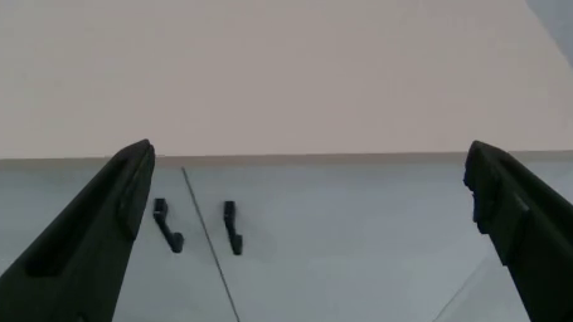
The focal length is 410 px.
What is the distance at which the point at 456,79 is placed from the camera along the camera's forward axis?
1.457 feet

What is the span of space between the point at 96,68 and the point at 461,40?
42.3 cm

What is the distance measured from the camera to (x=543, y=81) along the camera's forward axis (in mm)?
440

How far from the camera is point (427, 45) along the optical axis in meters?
0.48

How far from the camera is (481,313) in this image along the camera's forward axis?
102.1 centimetres

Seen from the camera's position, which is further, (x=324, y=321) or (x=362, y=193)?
(x=324, y=321)

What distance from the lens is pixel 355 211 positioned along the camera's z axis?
465 millimetres

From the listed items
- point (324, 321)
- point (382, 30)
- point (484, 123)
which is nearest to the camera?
point (484, 123)

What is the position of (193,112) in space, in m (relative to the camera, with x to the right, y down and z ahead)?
(-0.093, -0.048, 0.416)

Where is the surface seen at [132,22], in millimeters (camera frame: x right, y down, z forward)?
(-195, -176, 526)

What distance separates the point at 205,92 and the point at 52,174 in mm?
175

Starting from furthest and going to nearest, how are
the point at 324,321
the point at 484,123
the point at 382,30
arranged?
the point at 324,321 → the point at 382,30 → the point at 484,123

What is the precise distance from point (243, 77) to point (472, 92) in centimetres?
24.1

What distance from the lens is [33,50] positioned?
0.49 meters

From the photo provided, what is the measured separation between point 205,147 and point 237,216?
124 mm

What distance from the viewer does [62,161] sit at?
0.39 meters

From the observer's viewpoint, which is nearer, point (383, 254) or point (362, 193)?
point (362, 193)

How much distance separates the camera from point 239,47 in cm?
48.6

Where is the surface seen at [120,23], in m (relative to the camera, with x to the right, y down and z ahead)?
(-0.210, -0.174, 0.524)

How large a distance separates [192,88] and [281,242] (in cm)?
22.3

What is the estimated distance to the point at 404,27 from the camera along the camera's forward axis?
0.51m

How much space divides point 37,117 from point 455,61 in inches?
17.62

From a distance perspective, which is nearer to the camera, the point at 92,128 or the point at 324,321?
the point at 92,128
